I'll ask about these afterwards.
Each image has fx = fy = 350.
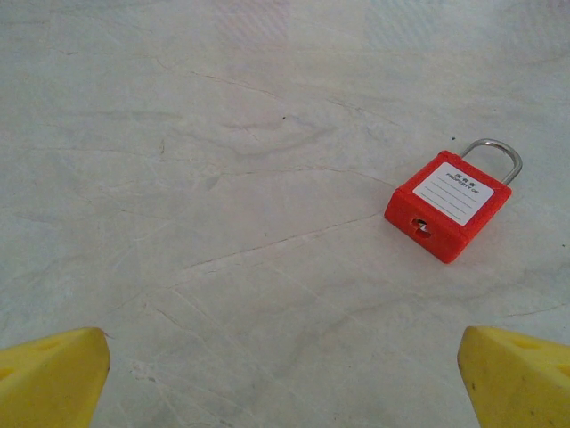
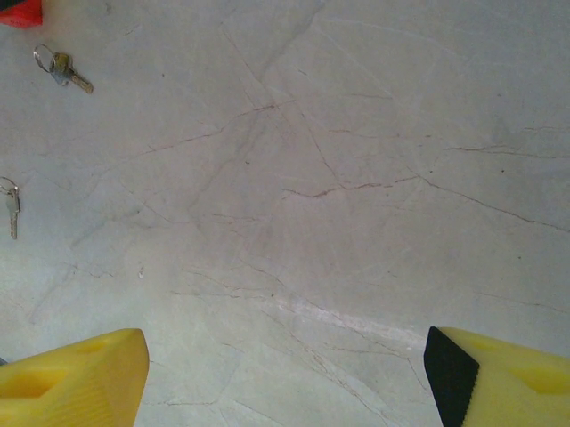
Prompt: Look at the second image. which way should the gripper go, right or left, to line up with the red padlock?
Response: Left.

